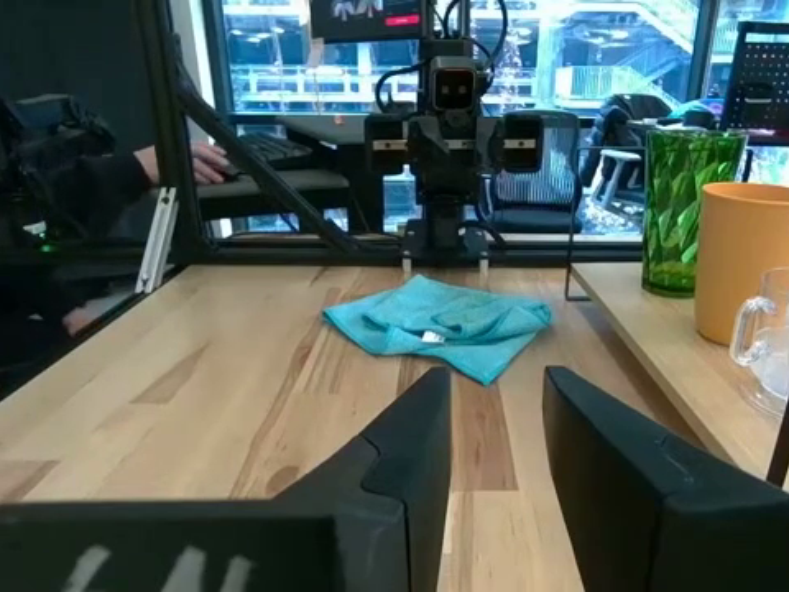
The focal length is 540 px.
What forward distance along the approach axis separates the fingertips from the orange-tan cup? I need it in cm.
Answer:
29.2 cm.
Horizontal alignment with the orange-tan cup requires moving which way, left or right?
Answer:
Right.
